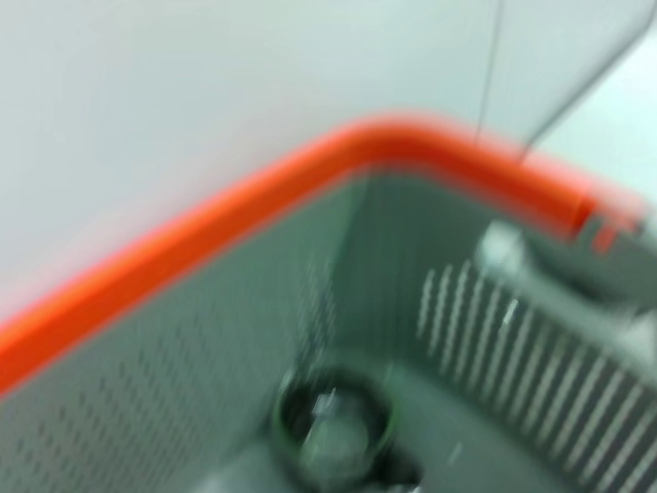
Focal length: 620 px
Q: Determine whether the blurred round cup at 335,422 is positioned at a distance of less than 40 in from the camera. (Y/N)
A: Y
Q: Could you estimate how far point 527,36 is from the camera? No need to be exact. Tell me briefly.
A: Somewhere near 19 in.
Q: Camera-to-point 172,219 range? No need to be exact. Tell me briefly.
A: 12 in.
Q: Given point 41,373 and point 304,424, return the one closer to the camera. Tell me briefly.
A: That would be point 41,373.
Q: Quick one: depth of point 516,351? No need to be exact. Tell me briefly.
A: 14 in or so.
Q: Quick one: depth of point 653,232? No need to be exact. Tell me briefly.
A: Around 10 in.
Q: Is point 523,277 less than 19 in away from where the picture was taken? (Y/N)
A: Y
